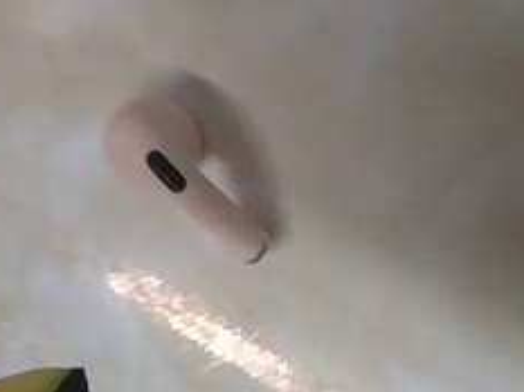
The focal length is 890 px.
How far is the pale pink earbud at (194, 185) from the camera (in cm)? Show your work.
Physical size ≈ 3.4 cm
Edges: (119, 110), (262, 253)
Apparent size = √((262 − 119)² + (253 − 110)²) = 202 px
Distance = focal length × physical size / apparent size = 890 × 3.4 / 202 = 15.0 cm
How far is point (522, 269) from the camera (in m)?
0.130
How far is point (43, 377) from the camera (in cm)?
8.6
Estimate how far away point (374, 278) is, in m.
0.139
